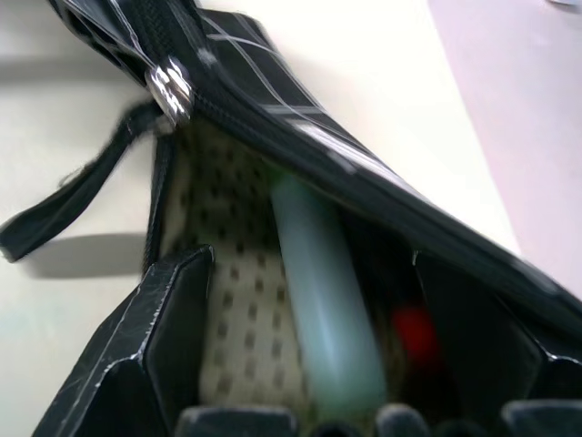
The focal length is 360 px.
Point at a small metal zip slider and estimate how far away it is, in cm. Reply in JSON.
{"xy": [168, 82], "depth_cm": 8.1}
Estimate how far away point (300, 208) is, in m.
0.11
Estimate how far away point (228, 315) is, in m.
0.10
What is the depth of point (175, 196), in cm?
11.0
